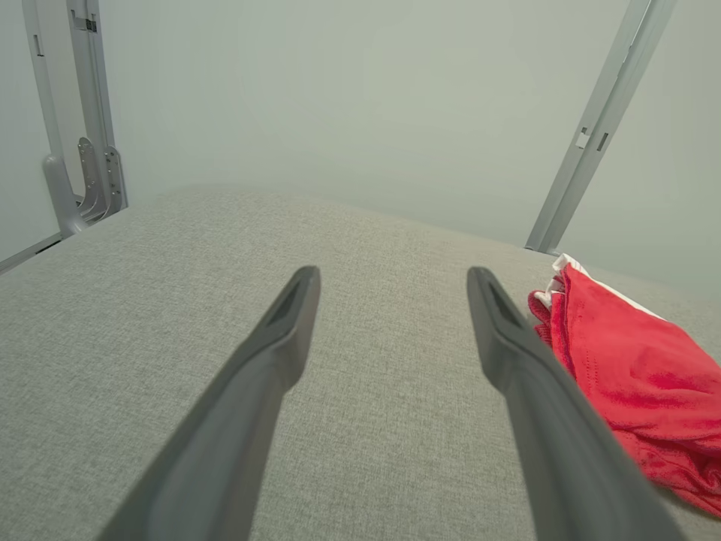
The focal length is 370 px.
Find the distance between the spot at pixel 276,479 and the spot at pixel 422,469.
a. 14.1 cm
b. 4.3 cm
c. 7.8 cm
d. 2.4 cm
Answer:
c.
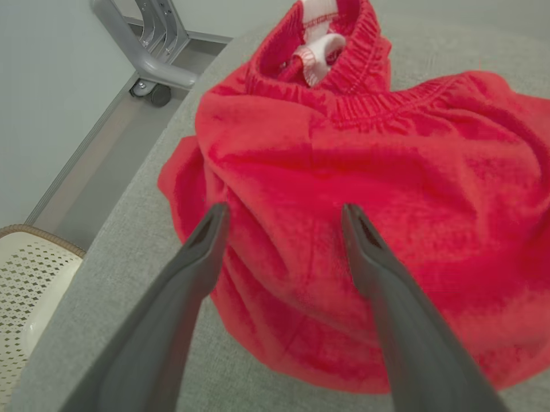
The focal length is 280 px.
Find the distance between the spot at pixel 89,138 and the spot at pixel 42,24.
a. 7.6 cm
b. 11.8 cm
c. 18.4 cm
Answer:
c.
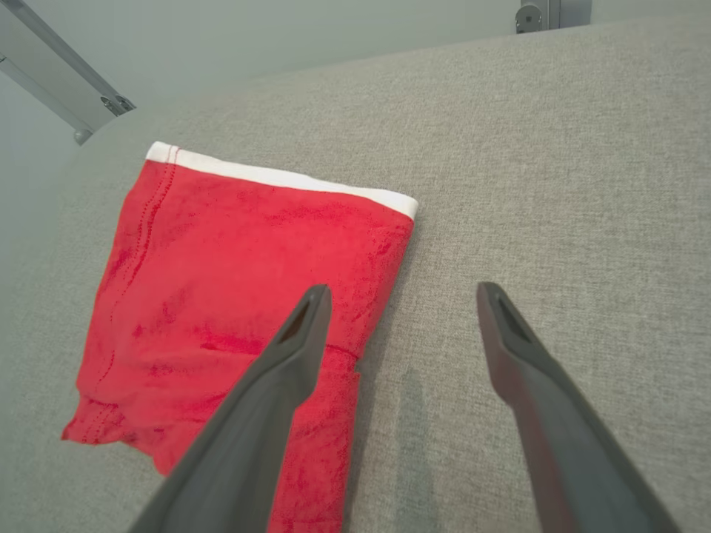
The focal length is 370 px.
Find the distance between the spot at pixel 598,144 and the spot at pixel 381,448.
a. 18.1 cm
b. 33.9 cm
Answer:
a.
